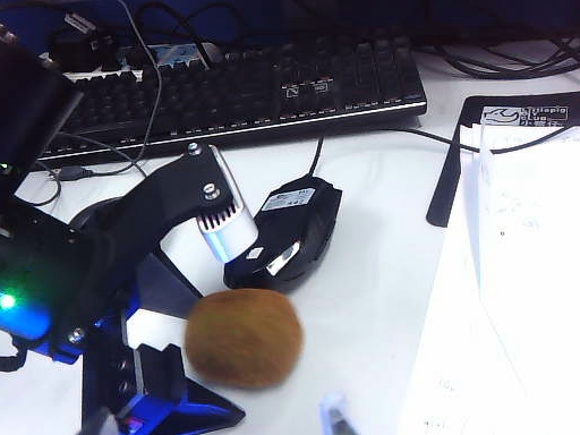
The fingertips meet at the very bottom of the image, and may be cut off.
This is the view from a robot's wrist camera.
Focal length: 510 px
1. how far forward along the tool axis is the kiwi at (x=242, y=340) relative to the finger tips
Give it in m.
Approximately 0.145 m.
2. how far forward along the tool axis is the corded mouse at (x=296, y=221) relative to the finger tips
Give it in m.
Approximately 0.235 m.
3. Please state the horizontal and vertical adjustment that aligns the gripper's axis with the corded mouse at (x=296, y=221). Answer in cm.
Shift 2.3 cm to the right and 10.6 cm down.
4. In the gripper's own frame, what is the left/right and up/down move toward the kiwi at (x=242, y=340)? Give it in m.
The alignment correction needed for the kiwi at (x=242, y=340) in gripper coordinates is 0.008 m to the left and 0.127 m down.
